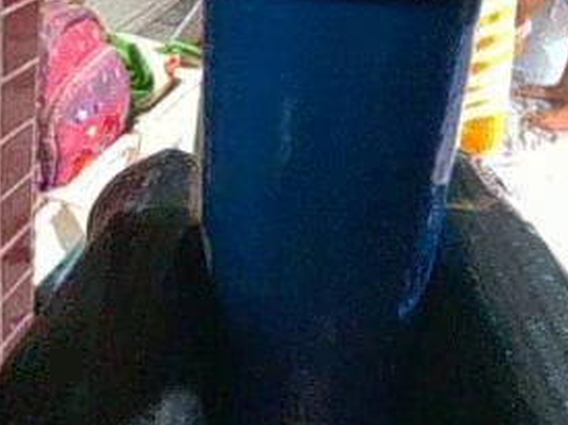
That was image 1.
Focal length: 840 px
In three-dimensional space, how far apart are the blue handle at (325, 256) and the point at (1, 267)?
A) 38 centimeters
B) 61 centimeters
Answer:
B
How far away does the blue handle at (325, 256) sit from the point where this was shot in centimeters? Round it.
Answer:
6 centimeters
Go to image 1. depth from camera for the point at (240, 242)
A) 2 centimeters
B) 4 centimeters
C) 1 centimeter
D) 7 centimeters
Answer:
D
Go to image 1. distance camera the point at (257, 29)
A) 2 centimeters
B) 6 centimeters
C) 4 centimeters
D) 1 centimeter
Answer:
B
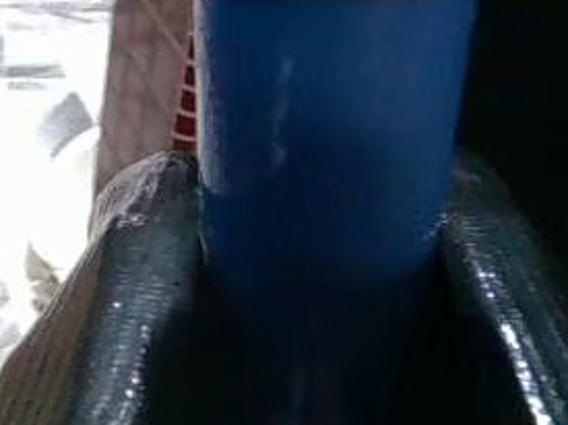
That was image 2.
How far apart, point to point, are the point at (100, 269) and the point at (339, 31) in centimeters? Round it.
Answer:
3 centimeters
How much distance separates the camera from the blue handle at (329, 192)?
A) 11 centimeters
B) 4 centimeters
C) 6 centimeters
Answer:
C
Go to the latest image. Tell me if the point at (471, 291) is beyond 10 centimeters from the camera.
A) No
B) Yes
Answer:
A
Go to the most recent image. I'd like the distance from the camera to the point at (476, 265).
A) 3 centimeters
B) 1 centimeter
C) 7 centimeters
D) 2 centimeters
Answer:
C
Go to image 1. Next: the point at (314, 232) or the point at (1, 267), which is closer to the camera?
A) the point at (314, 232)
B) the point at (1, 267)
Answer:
A
